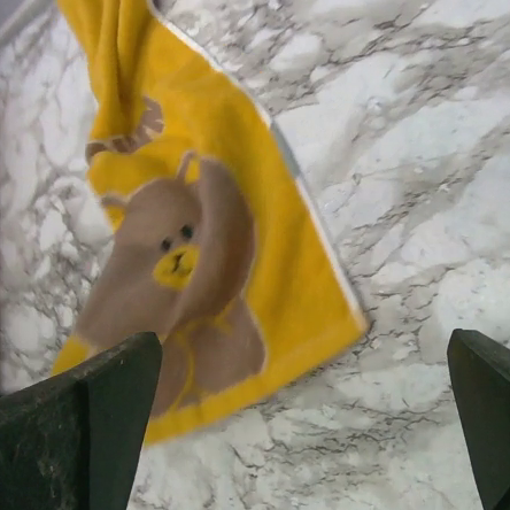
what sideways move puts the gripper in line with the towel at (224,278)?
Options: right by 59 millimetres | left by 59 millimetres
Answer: left by 59 millimetres
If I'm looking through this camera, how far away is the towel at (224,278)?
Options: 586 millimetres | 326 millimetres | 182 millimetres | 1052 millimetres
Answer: 326 millimetres
